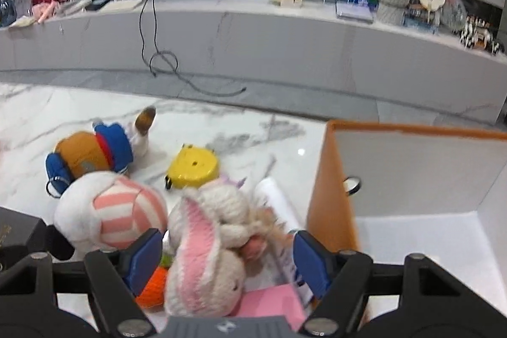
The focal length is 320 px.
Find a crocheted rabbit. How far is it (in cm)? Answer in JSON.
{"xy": [207, 275], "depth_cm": 18.4}
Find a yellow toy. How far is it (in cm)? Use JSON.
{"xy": [195, 166], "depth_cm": 34.0}
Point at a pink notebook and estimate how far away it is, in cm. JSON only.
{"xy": [275, 300], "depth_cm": 22.6}
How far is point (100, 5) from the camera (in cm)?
135.0
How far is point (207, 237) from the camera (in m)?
0.202
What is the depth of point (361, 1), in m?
1.164
